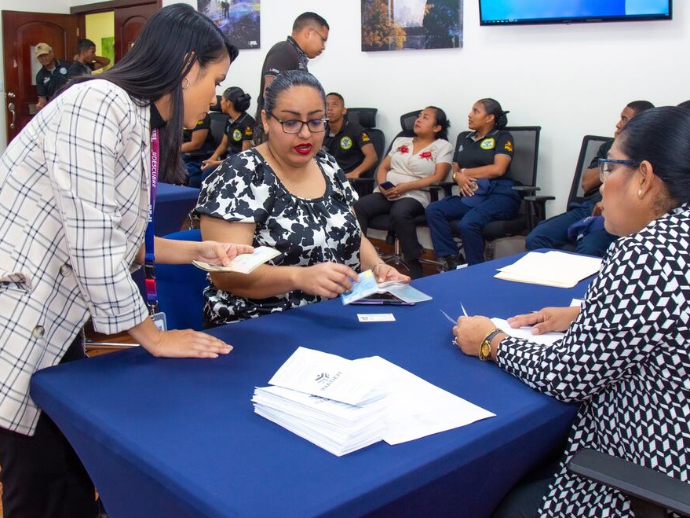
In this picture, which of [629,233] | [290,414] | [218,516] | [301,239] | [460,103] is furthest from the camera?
[460,103]

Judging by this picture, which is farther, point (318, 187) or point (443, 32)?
point (443, 32)

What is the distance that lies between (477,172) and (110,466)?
12.3 feet

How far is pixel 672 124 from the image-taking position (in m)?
1.38

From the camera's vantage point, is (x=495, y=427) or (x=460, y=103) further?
(x=460, y=103)

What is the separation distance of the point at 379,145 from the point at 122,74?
172 inches

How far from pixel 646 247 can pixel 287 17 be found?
232 inches

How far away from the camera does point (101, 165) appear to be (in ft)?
4.36

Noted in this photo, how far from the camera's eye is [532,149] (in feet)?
15.5

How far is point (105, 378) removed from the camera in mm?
1431

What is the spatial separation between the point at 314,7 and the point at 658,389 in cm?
569

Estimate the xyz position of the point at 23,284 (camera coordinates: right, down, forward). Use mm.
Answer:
(-594, 46, 1418)

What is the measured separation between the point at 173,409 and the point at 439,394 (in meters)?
0.47

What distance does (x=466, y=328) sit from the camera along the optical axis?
62.9 inches

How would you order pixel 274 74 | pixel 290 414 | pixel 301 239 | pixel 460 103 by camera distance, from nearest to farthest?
pixel 290 414
pixel 301 239
pixel 274 74
pixel 460 103

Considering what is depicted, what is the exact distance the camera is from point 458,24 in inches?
209

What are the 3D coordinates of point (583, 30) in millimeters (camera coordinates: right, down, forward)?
(1462, -1399, 4605)

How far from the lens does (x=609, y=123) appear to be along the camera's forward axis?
455cm

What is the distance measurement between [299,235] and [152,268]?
471 mm

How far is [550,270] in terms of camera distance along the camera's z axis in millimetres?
2278

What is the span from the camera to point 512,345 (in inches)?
58.9

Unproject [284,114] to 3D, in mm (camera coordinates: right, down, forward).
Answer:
(-163, -391, 2058)

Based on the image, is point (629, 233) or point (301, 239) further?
point (301, 239)
